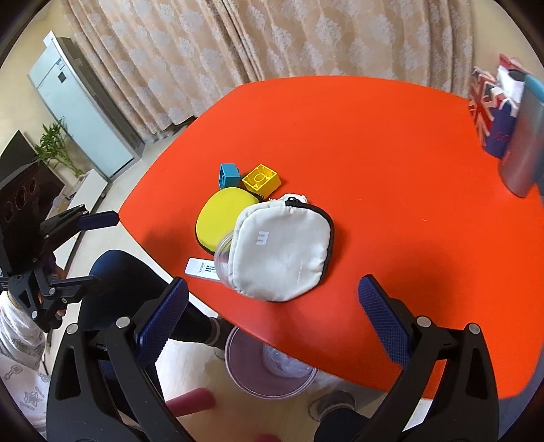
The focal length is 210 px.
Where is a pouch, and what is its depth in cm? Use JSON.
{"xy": [281, 251], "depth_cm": 15.2}
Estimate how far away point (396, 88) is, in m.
0.311
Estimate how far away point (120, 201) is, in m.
1.469
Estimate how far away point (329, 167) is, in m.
0.244
